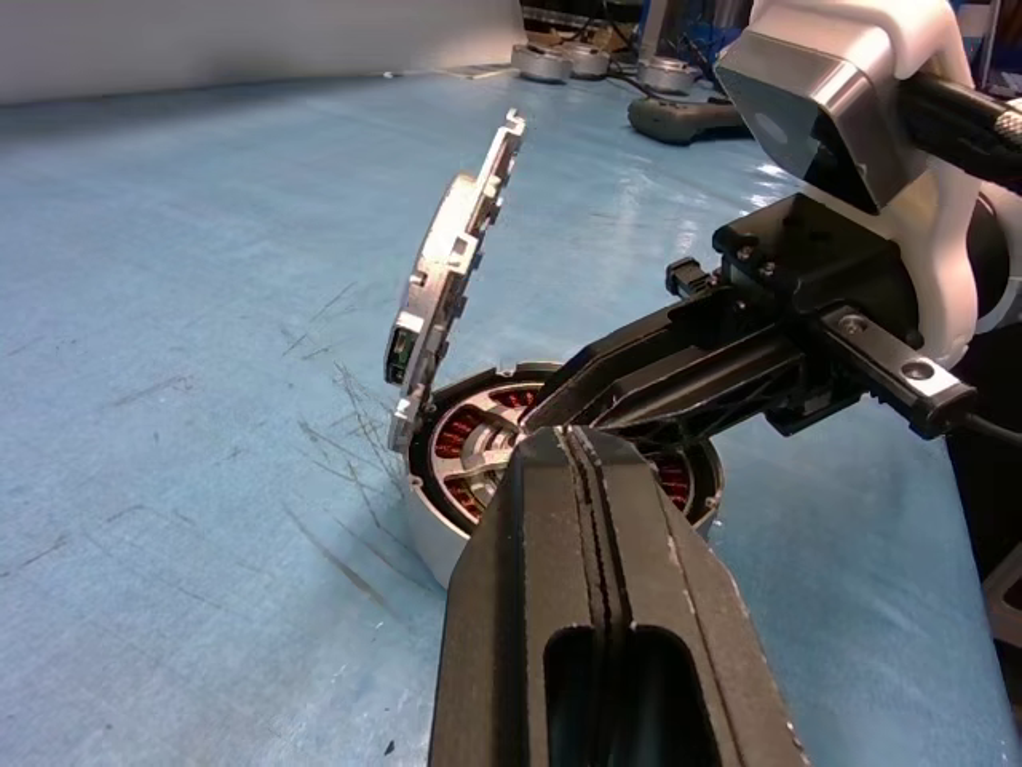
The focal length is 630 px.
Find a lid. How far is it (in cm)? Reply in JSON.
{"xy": [435, 299], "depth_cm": 12.4}
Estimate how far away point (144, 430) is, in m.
0.22
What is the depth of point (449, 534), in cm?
15.6
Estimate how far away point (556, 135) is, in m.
0.65
